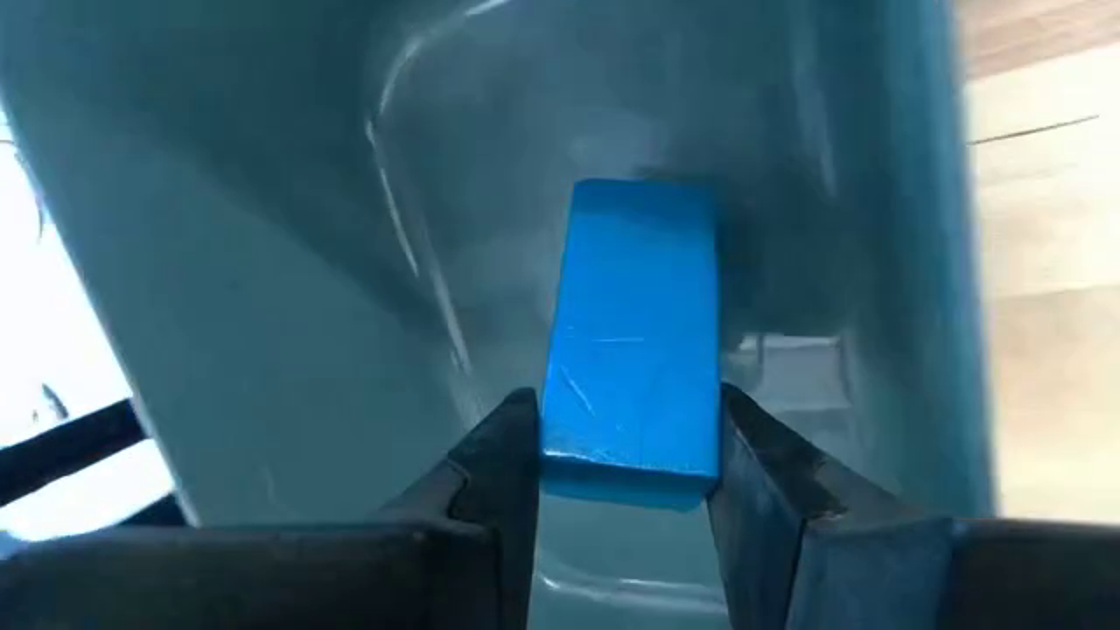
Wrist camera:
Q: Estimate the camera's range to the blue block. Measure in centimeters. Format: JSON
A: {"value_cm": 9.6}
Q: Can I get the width of the blue block? Measure in centimeters. Format: JSON
A: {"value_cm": 2.8}
